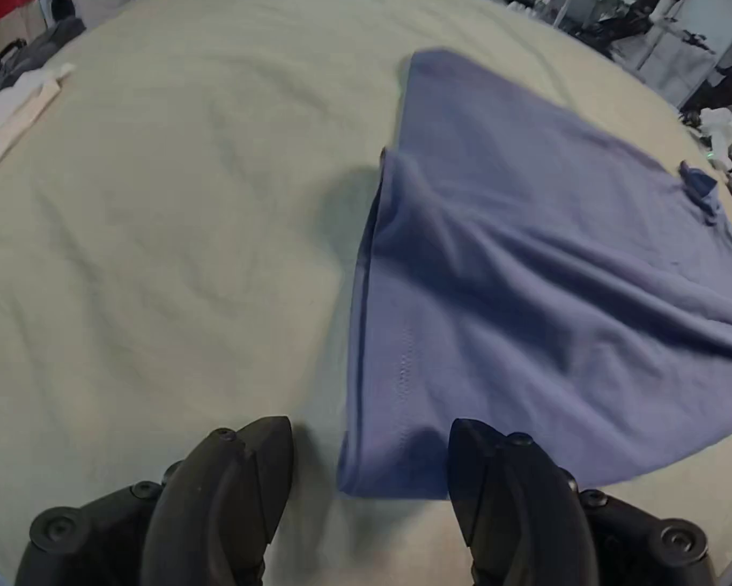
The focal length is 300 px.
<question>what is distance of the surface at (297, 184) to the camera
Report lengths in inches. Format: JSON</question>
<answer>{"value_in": 6.0}</answer>
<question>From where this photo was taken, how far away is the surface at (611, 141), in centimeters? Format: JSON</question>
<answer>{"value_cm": 23.8}</answer>
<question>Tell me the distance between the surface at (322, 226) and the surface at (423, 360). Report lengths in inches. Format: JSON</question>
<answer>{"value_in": 3.2}</answer>
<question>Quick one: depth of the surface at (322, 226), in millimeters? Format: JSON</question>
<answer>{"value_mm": 144}</answer>
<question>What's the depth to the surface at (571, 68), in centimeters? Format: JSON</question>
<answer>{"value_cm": 32.8}</answer>
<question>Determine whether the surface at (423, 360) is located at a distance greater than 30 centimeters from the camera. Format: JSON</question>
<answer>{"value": false}</answer>
